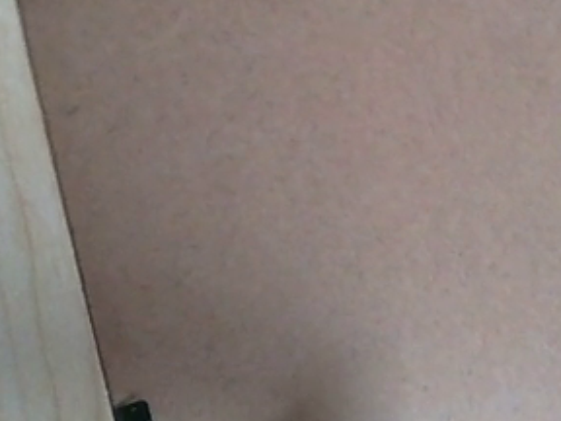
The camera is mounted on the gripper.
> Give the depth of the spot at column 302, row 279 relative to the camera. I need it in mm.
About 112 mm.
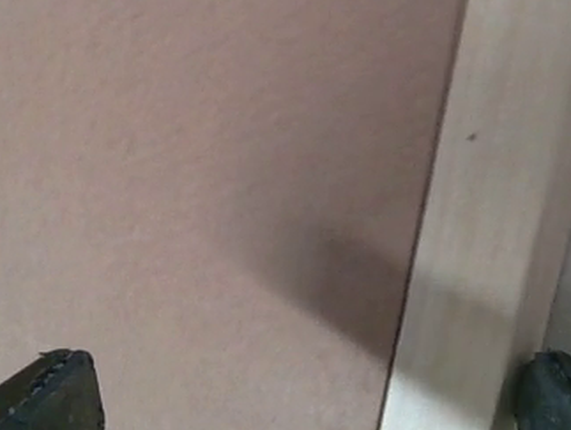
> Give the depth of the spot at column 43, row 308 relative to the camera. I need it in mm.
About 174 mm.
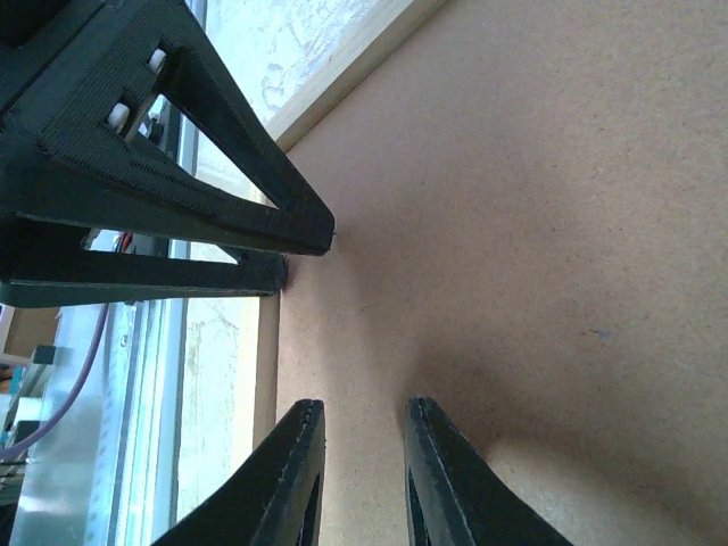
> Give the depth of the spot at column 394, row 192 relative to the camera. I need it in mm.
About 132 mm.
